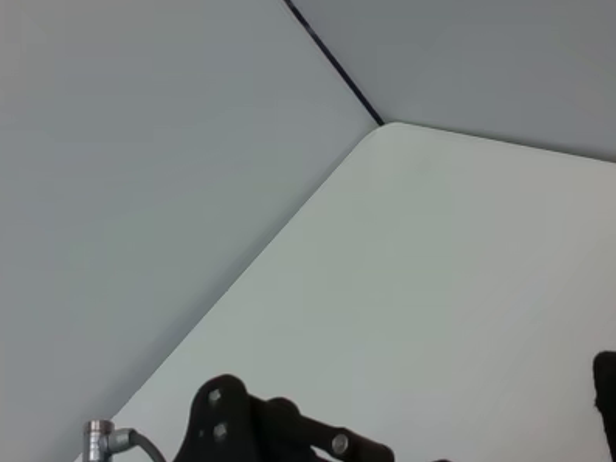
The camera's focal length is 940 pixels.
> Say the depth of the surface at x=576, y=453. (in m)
0.453 metres
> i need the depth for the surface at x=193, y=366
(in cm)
69.3 centimetres
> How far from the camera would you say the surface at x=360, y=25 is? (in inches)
26.5 inches
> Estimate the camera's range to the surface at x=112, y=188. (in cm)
69.4 centimetres
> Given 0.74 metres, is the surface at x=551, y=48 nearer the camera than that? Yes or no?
yes
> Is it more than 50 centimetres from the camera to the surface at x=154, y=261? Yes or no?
yes
